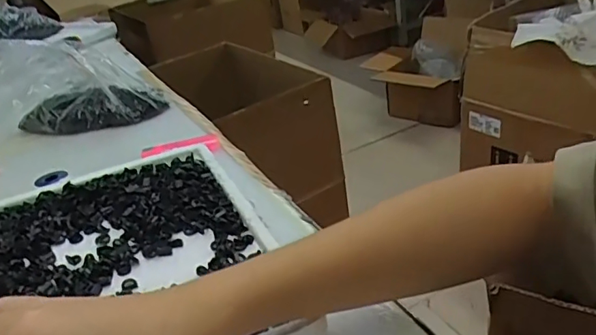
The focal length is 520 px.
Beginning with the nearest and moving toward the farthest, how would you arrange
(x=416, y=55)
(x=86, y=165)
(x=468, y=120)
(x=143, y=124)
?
1. (x=86, y=165)
2. (x=143, y=124)
3. (x=468, y=120)
4. (x=416, y=55)

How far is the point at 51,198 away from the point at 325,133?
575 mm

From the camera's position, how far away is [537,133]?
124.4cm

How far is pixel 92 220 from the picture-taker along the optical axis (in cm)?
41.4

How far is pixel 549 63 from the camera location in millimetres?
1036

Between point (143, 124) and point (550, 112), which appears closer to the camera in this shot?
point (143, 124)

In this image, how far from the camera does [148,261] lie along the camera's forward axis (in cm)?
36.4

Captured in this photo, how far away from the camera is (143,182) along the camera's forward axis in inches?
17.95

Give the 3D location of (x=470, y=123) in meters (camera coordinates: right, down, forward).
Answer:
(0.446, -0.113, 1.346)

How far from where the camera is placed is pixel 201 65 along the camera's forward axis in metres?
1.18

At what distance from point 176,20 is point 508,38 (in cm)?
97.5

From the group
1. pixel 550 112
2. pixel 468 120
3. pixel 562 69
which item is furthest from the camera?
pixel 468 120

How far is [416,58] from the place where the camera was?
216.6cm

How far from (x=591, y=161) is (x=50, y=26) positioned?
3.675 ft

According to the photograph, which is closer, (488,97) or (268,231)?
(268,231)

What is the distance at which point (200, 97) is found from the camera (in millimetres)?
1242

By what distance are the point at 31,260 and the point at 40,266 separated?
1.3 centimetres

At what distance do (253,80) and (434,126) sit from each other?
3.439ft

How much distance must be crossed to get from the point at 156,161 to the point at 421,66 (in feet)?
5.99

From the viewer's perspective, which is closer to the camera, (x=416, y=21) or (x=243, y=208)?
(x=243, y=208)

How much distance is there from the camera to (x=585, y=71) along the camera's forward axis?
102.6 cm

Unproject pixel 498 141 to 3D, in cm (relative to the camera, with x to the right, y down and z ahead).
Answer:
(50.4, -6.6, 130.9)

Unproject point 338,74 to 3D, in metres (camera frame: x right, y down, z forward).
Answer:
(0.191, -0.438, 2.458)
